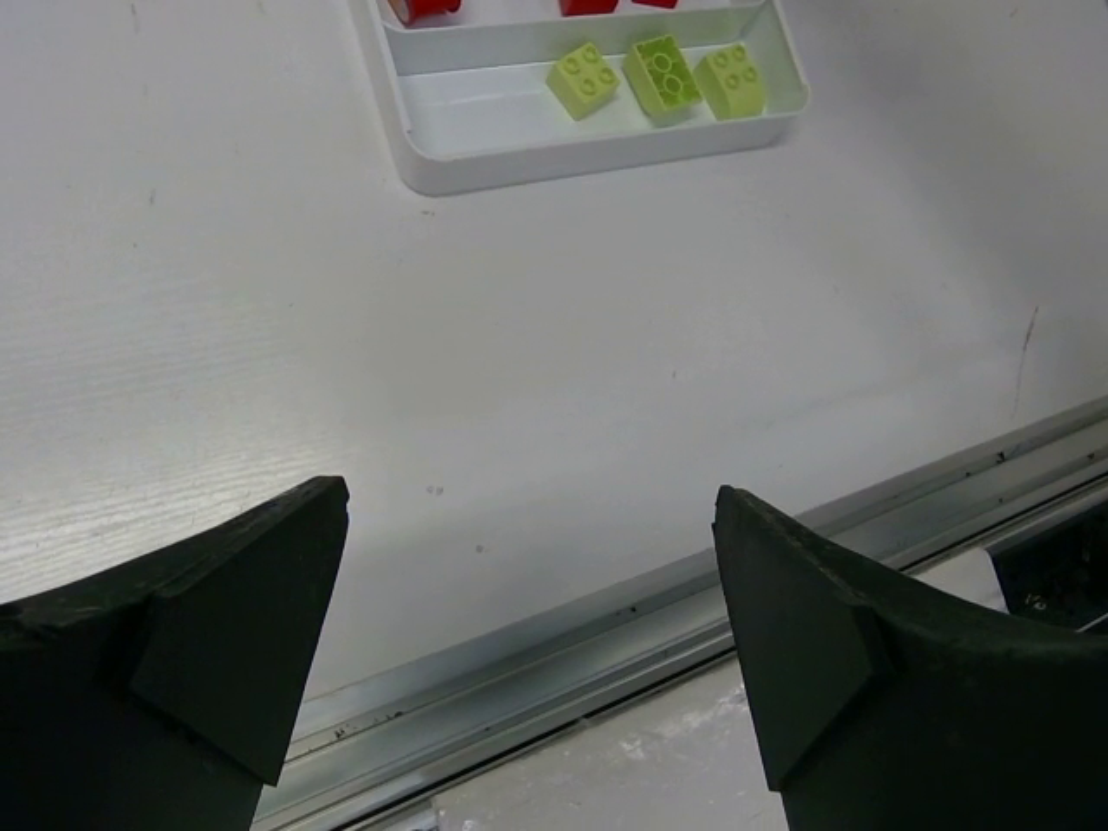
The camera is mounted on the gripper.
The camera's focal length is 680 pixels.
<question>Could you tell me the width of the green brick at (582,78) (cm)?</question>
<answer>The width of the green brick at (582,78) is 3.6 cm.</answer>
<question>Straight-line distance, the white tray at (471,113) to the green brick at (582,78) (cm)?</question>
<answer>Going straight from the white tray at (471,113) to the green brick at (582,78) covers 7.0 cm.</answer>
